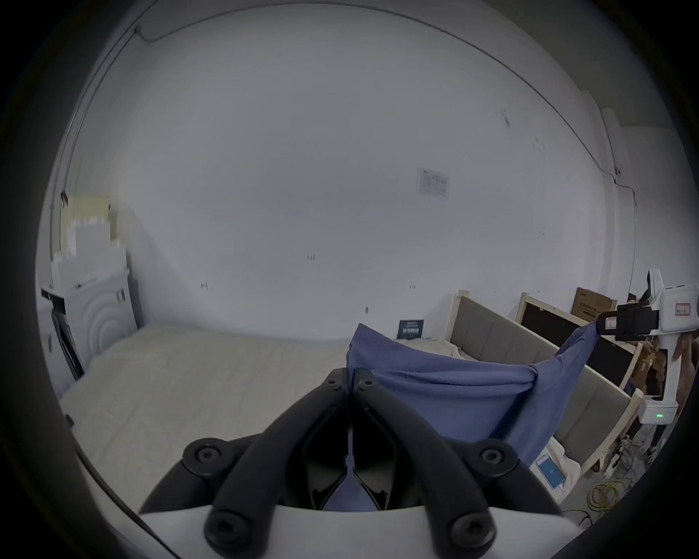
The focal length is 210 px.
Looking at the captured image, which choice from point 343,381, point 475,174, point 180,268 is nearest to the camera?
point 343,381

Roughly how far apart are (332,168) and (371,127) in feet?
1.139

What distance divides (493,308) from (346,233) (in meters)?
1.273

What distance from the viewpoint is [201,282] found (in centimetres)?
101.1

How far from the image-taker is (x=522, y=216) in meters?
1.225

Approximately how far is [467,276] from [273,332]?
50.94 inches

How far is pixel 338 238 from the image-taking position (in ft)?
3.547

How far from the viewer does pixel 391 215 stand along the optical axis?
43.05 inches

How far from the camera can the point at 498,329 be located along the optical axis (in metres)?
0.819

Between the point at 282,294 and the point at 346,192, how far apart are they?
0.653m

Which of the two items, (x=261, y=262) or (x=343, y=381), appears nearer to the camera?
(x=343, y=381)

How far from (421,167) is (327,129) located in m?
0.578

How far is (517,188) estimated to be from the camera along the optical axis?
3.804ft

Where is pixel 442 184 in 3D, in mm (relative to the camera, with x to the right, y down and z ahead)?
(557, -580, 1087)

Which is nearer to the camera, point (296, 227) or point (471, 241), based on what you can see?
point (296, 227)

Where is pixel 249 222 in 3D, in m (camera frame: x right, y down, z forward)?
(-0.537, -0.308, 0.987)

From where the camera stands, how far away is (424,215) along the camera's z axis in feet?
3.671

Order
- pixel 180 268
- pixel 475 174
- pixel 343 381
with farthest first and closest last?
pixel 475 174 → pixel 180 268 → pixel 343 381

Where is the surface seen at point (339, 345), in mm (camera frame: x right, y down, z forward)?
(-59, 364, 1106)

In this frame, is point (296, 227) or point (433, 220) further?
point (433, 220)

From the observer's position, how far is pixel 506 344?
748mm

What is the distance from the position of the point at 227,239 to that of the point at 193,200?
1.091 ft

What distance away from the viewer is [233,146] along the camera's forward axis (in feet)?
2.833
